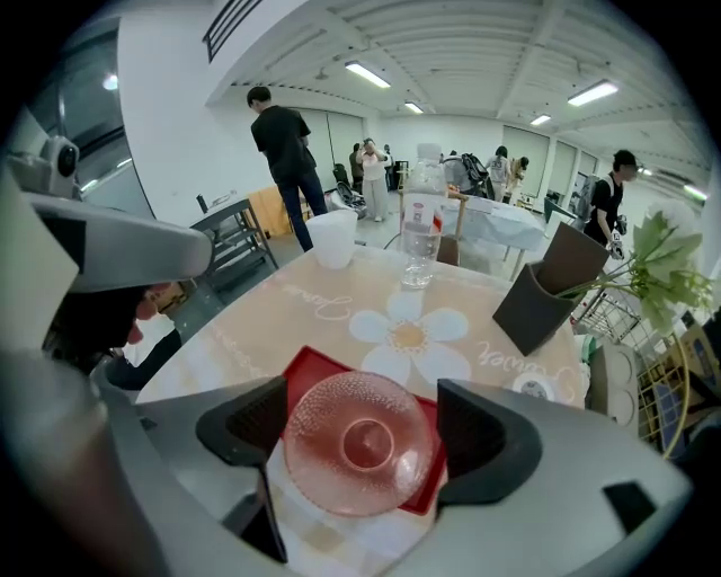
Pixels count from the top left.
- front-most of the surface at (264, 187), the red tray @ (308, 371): The red tray @ (308, 371).
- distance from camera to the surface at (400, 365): 20 centimetres.
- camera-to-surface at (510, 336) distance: 19 centimetres.
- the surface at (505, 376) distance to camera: 16 centimetres.
